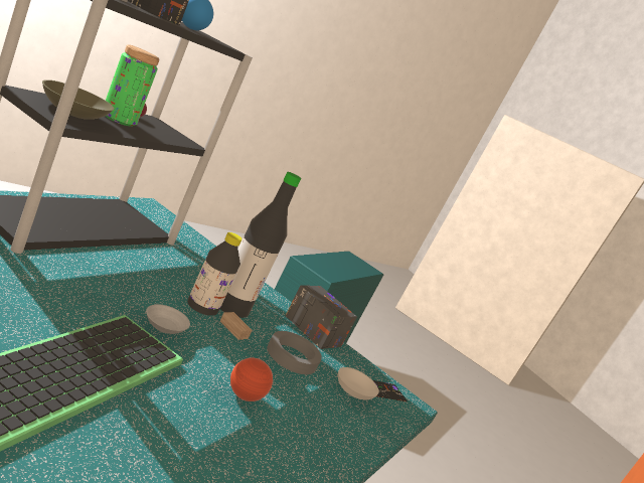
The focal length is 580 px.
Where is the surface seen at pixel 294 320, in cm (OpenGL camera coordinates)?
(-6.0, -16.9, -124.9)

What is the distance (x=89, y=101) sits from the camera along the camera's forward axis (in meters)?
1.105

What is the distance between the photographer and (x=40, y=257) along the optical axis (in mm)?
1017

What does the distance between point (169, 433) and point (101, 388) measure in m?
0.107

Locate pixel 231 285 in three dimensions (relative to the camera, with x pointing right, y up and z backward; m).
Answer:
(-0.177, -0.086, -1.138)

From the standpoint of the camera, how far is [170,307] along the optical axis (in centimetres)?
102.7

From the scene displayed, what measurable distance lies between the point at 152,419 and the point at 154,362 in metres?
0.106

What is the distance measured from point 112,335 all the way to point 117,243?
0.365 metres

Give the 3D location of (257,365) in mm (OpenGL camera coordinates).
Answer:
(-100, -191, -894)

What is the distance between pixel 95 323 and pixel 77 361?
133 mm

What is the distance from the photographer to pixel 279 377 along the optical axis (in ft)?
3.356

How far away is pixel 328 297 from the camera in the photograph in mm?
1256

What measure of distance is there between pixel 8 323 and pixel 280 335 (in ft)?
1.568

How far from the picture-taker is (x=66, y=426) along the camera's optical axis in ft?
2.279

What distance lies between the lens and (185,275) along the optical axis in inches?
48.07

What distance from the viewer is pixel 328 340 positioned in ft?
3.942

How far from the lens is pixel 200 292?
3.584ft
